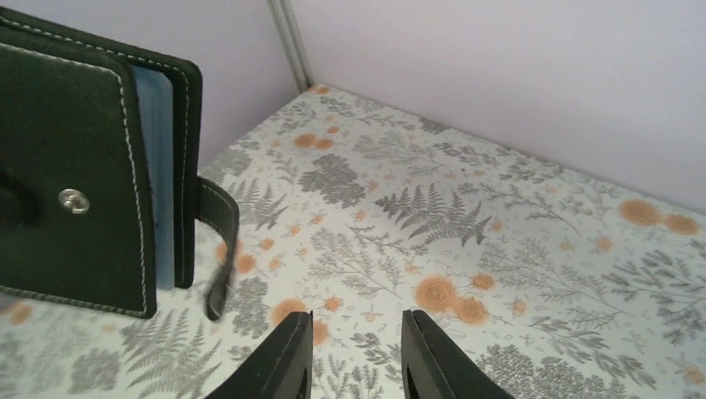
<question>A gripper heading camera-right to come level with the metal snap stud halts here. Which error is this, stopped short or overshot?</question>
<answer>overshot</answer>
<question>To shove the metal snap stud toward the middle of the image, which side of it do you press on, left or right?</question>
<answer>left</answer>
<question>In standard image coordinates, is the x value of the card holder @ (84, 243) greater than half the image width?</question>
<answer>no</answer>
